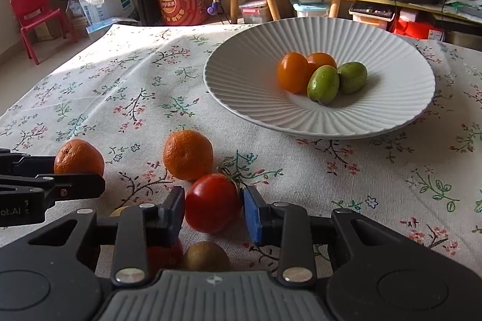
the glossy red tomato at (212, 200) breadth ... 3.2 cm
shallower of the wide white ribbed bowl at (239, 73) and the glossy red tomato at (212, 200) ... The glossy red tomato
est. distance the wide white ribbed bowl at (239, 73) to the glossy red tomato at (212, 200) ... 14.7 cm
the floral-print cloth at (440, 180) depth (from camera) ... 14.8 cm
